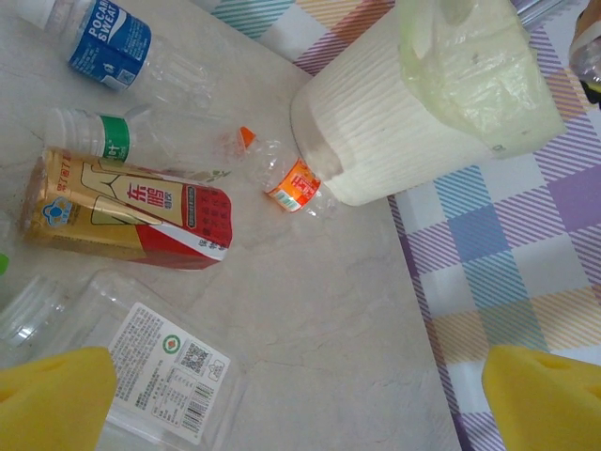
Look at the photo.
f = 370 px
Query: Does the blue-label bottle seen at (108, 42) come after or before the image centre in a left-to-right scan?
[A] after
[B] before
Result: B
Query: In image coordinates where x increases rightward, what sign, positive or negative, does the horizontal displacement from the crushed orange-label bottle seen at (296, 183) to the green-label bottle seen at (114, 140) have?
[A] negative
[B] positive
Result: A
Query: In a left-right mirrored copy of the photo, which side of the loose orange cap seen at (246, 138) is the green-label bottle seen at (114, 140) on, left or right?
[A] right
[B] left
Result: A
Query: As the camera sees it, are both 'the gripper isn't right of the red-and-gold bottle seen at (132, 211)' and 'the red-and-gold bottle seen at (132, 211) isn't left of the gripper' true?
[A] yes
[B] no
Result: B
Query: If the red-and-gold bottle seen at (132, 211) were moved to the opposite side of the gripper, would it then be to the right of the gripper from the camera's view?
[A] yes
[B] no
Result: A
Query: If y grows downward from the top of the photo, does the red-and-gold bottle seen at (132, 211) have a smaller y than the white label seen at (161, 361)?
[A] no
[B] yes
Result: B
